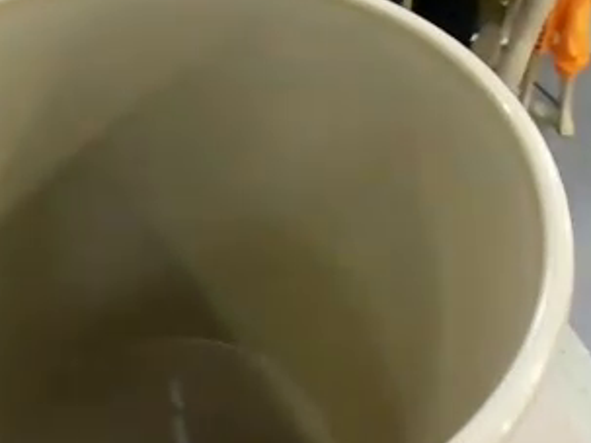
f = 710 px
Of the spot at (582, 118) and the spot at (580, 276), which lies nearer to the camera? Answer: the spot at (580, 276)
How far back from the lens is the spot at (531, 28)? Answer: around 2.14 m
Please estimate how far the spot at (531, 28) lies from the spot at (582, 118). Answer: around 1.08 m
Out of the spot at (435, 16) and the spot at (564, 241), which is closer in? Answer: the spot at (564, 241)
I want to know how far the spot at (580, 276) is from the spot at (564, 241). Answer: around 2.26 m
